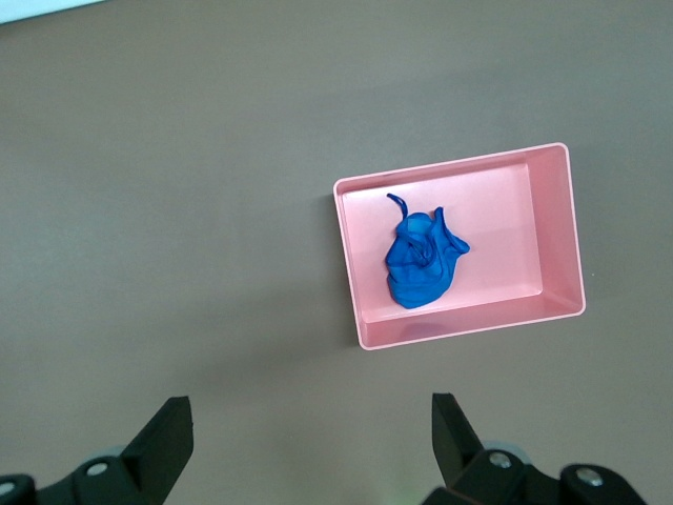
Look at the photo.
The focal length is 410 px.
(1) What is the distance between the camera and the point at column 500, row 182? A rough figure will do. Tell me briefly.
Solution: Somewhere near 639 millimetres.
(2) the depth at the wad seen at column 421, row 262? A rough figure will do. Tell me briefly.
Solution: 628 millimetres from the camera.
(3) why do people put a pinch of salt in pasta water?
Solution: To season the pasta
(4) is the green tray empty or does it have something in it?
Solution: The tray is pink, and it has a blue bundle in it.
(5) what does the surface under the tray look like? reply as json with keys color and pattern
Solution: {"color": "grey", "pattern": "plain"}
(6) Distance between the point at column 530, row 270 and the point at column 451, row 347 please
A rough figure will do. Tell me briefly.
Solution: 178 millimetres or so.
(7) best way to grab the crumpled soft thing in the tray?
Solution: Pinch a raised fold near the middle of the bundle and lift straight up.
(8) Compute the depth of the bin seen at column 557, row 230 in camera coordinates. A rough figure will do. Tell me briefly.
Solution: Roughly 588 millimetres.
